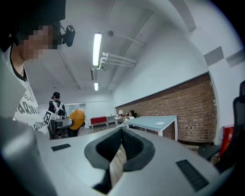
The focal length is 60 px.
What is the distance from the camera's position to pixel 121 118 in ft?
8.45

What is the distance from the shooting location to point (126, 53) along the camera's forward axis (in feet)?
5.98

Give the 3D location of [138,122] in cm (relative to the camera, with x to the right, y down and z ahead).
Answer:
(40.5, 57.1, 135.9)

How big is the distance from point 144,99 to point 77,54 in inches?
124.96

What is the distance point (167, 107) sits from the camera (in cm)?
127.7

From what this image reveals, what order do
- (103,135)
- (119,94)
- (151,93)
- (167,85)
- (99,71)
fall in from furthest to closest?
(119,94), (99,71), (151,93), (167,85), (103,135)

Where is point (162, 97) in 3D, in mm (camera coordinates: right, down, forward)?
(1109, -46, 1400)

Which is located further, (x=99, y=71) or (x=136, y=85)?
(x=99, y=71)

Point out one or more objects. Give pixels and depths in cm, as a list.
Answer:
- plate (160, 123): 87.6 cm

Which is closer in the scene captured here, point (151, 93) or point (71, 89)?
point (151, 93)

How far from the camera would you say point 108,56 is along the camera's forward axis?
1.52 m

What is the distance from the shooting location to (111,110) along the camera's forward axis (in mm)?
5077

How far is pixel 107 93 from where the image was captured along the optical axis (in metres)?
5.22

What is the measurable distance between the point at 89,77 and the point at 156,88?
3.72 metres

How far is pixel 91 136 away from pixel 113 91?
5.18 metres

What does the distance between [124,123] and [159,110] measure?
1.26 meters

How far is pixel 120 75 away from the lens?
3285mm

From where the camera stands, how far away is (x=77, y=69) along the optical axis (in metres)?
2.39
